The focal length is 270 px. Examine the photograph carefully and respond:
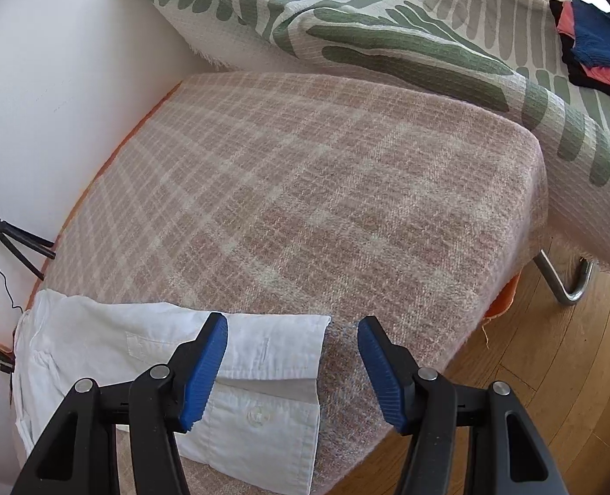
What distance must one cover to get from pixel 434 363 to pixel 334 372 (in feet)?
0.165

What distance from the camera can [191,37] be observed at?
32.3 cm

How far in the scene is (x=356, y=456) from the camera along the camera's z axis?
4.00 inches

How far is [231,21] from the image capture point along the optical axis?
286mm

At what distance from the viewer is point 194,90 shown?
36.0 centimetres

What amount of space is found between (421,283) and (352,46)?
0.239 meters

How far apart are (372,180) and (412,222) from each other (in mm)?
39

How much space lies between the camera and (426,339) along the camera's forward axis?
0.376 feet

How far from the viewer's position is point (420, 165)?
15.5 cm

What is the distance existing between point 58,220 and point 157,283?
0.482m

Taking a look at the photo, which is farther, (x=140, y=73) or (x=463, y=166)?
(x=140, y=73)

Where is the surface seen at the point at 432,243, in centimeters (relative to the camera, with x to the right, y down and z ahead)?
(6.8, -0.2, 13.2)

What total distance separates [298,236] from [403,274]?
6.7cm

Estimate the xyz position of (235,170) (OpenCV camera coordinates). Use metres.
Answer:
(-0.058, -0.066, 0.218)

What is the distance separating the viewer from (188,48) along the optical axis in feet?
1.419

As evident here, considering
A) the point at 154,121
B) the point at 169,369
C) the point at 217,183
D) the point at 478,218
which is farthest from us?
the point at 154,121

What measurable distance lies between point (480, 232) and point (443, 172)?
0.147 feet

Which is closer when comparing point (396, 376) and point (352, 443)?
point (396, 376)

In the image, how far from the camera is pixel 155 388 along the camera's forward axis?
0.062 meters

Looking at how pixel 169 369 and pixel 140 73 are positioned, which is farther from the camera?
pixel 140 73

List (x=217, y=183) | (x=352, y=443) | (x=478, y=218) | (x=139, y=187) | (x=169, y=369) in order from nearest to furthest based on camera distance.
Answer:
(x=169, y=369)
(x=352, y=443)
(x=478, y=218)
(x=217, y=183)
(x=139, y=187)

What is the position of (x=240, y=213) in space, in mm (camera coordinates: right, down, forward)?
(-47, -25, 193)

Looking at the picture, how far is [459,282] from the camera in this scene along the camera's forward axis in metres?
0.120
